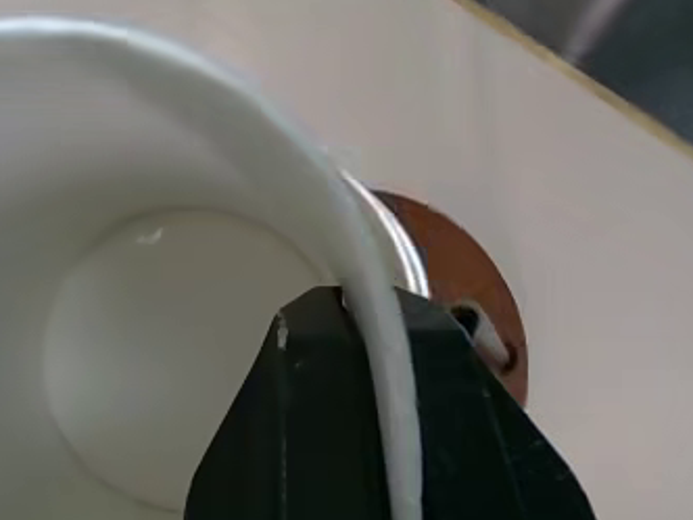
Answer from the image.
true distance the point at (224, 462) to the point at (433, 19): 221 mm
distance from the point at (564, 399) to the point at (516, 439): 177 mm
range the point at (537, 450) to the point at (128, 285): 83 mm
